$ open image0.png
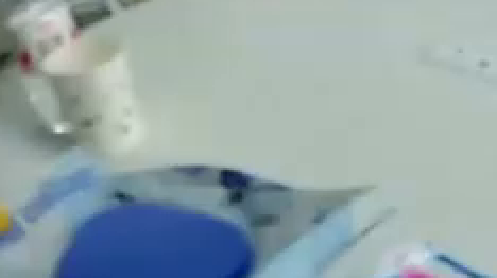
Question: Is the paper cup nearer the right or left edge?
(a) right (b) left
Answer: b

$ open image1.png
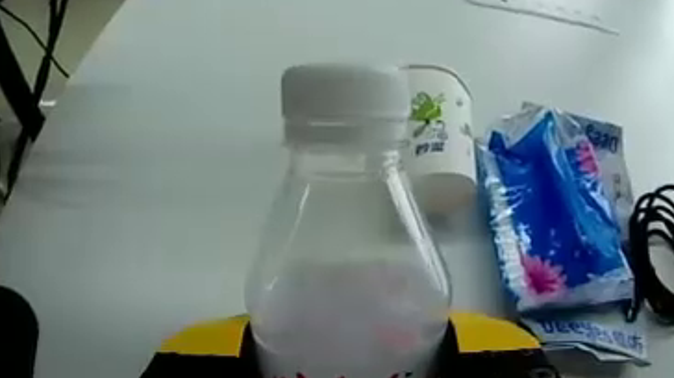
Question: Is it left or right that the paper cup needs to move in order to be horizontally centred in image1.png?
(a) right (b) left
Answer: b

